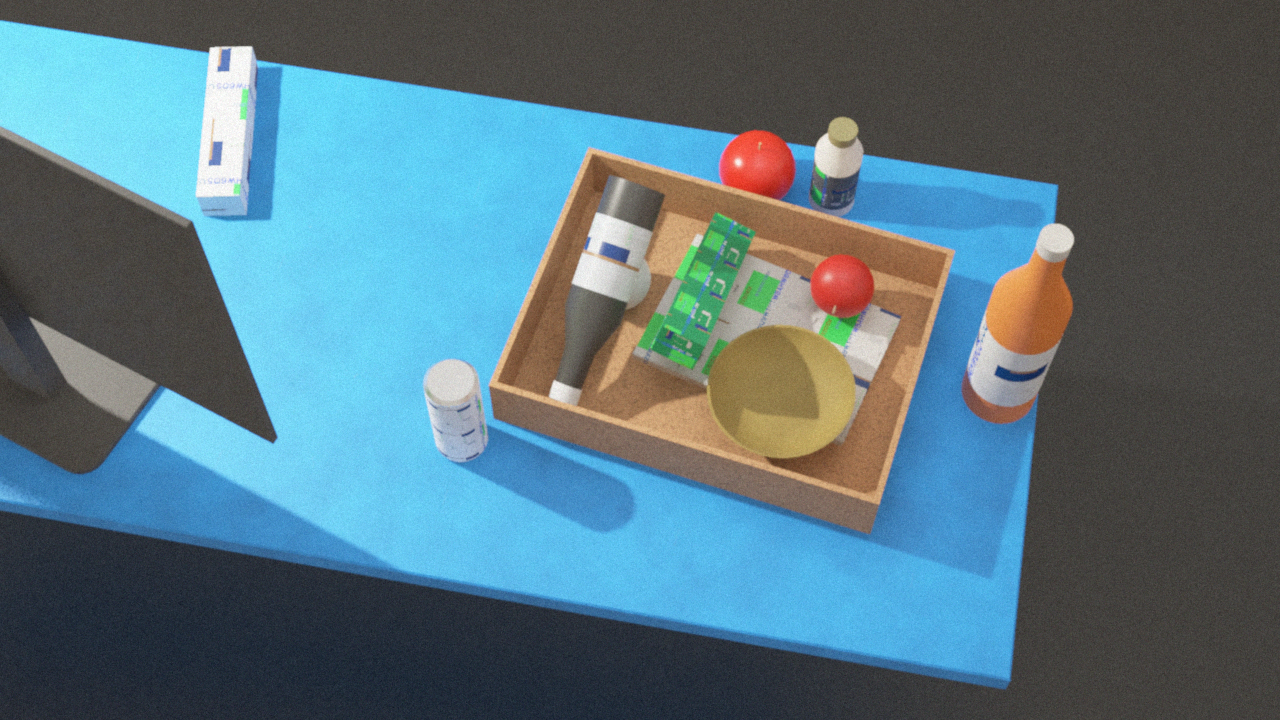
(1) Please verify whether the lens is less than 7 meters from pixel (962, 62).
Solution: Yep.
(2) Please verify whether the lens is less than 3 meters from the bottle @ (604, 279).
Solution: Yep.
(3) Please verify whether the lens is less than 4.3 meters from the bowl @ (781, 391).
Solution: Yep.
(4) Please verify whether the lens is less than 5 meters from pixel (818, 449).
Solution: Yep.
